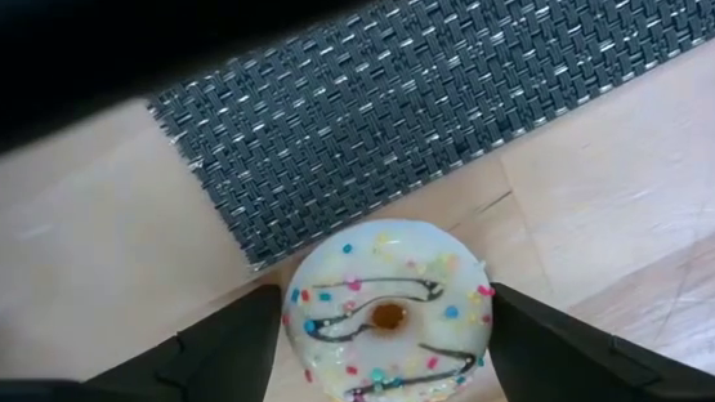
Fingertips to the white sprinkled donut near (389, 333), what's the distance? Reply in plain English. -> The distance from the fingertips to the white sprinkled donut near (389, 333) is 19 mm.
